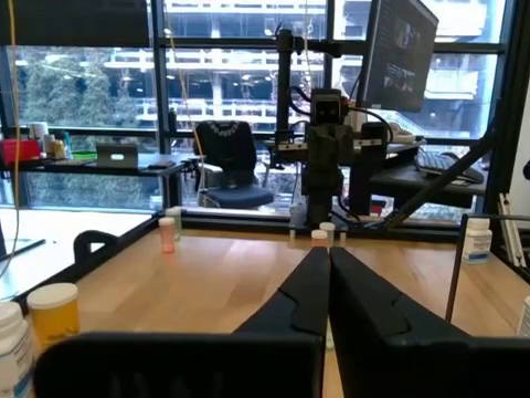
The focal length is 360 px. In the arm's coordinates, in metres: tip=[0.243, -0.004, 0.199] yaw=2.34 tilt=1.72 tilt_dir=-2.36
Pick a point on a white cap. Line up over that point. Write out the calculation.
White cap: at (53, 294)
Where the gripper would land: below the picture
Gap right in the picture ≈ -0.264 m
Gap up in the picture ≈ 0.247 m
Picture right, in the arm's axes = (cos(yaw), sin(yaw)) = (cos(2.34), sin(2.34)) = (-0.696, 0.718)
Picture up, in the arm's axes = (-sin(yaw), cos(yaw)) = (-0.718, -0.696)
Move = gap right × picture right + gap up × picture up = -0.264 × (-0.696, 0.718) + 0.247 × (-0.718, -0.696) = (0.006, -0.361) m
Target = tip + move = (0.243, -0.004) + (0.006, -0.361) = (0.249, -0.365) m
Length of the move = √(0.006² + (-0.361)²) = 0.361 m
Lined up before the move (within 0.02 m)? 0.361 ≥ 0.02, so no
